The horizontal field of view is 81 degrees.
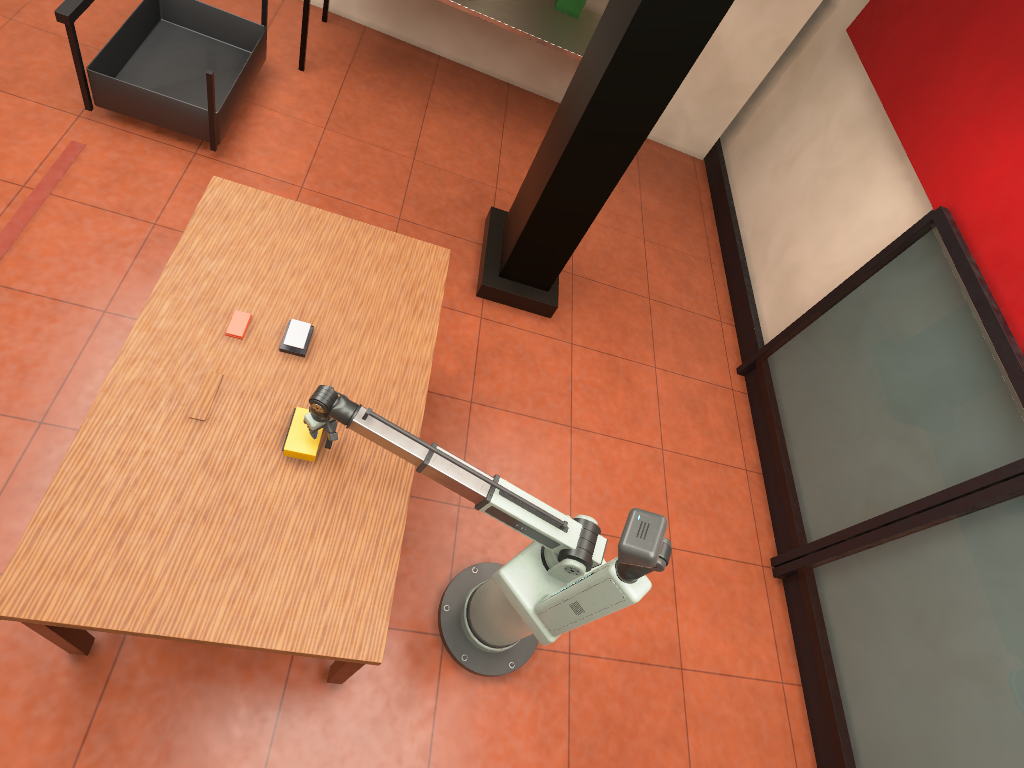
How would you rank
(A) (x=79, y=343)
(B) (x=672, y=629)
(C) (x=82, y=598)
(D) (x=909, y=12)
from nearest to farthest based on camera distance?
(C) (x=82, y=598)
(A) (x=79, y=343)
(B) (x=672, y=629)
(D) (x=909, y=12)

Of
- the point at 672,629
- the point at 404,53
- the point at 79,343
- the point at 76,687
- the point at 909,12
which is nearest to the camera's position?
the point at 76,687

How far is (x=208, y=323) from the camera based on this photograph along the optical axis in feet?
6.865

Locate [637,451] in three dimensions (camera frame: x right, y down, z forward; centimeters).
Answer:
(73.3, 39.4, 351.4)

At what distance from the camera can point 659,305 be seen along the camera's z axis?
13.964ft

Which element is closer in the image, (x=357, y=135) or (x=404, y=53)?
(x=357, y=135)

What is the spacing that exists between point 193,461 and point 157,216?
195.4cm

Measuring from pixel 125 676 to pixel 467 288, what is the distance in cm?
250.3

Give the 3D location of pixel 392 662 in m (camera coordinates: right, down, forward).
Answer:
(-0.494, 1.152, 2.488)

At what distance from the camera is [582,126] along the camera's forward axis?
9.205 feet

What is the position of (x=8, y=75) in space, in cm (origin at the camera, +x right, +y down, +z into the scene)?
(-275.4, -168.8, 329.1)

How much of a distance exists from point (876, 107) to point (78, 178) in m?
4.578

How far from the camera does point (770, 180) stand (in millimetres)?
4573

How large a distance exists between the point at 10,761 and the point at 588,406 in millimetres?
2842

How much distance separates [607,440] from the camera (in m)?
3.477

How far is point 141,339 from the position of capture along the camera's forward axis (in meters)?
1.979

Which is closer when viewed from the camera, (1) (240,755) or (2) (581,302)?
(1) (240,755)

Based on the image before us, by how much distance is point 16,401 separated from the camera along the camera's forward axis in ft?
8.153

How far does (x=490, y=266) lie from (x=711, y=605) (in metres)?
2.286

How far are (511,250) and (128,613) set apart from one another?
2.569 m

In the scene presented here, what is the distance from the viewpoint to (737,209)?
16.100 feet

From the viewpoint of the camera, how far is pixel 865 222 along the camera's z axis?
356.1 centimetres
